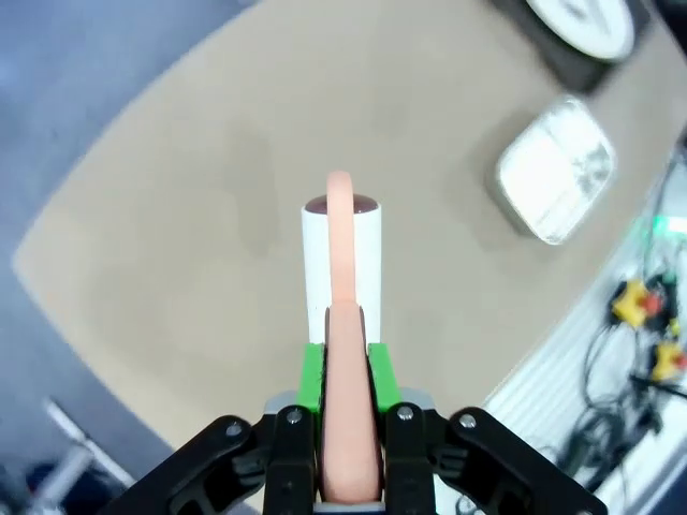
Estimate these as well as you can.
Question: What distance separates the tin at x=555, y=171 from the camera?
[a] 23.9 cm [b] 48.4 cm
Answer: b

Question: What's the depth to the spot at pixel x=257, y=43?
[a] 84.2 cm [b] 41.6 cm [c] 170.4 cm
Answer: b

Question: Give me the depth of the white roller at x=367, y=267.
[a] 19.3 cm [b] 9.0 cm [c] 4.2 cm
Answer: a

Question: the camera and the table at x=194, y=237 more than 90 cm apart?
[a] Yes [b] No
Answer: b

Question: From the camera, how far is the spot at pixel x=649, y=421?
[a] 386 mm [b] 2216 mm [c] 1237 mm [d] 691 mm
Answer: d

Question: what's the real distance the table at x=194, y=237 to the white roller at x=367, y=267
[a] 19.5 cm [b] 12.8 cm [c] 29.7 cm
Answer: c

